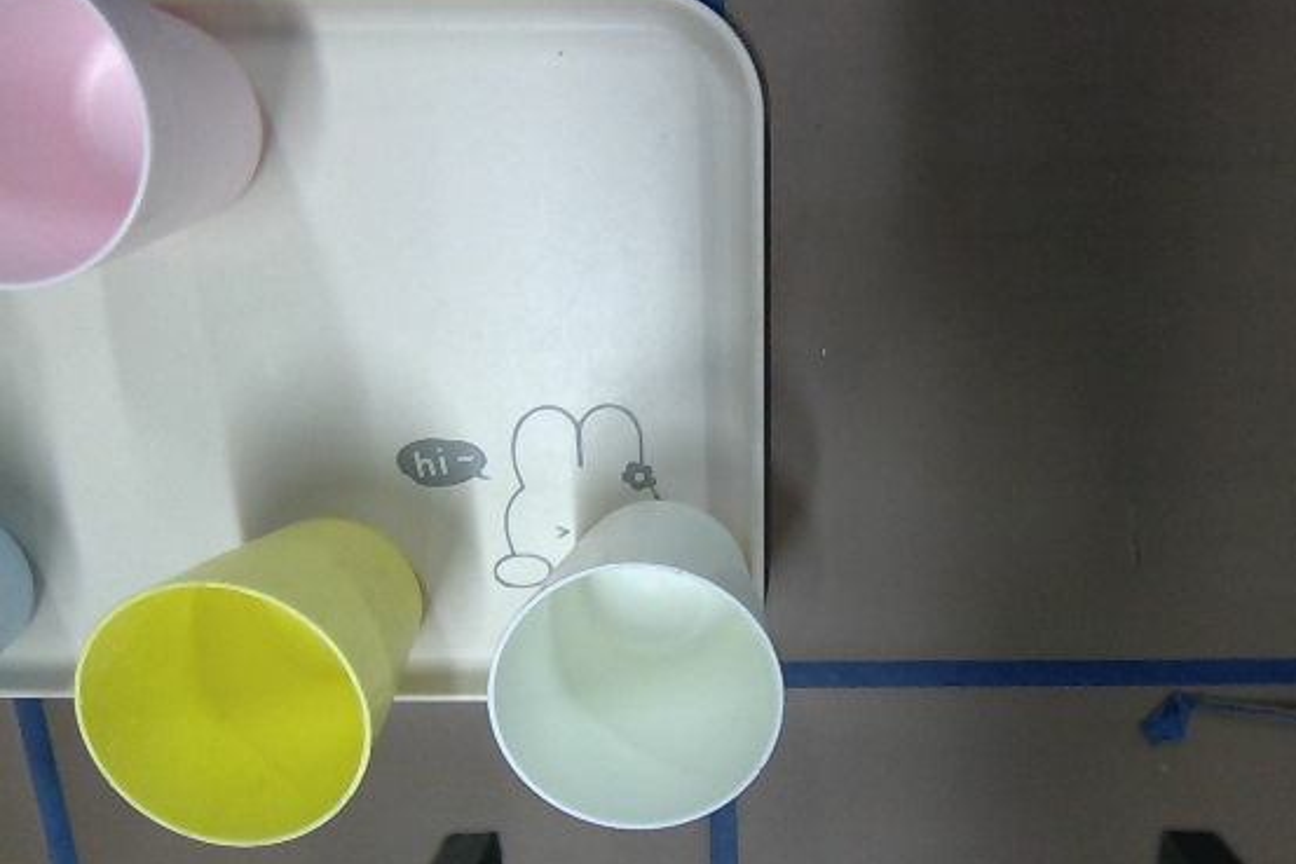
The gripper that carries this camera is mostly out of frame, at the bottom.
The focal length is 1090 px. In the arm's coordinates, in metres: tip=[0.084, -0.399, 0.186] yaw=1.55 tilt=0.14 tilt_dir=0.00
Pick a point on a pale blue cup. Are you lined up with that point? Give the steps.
Pale blue cup: pixel (17, 588)
Going straight down, the gripper lands at: (795, 487)
Offset right in the image: about -0.250 m
Offset up in the image: about -0.023 m
Image right, in the arm's axes = (cos(yaw), sin(yaw)) = (cos(1.55), sin(1.55)) = (0.021, 1.000)
Image up, in the arm's axes = (-sin(yaw), cos(yaw)) = (-1.000, 0.021)
Move = offset right * image right + offset up * image up = -0.250 * (0.021, 1.000) + (-0.023) * (-1.000, 0.021) = (0.018, -0.250) m
Target = tip + move = (0.084, -0.399) + (0.018, -0.250) = (0.102, -0.649) m
Length of the move = sqrt(0.018^2 + (-0.250)^2) = 0.251 m
Lined up (within 0.02 m)? 0.251 >= 0.02, so no
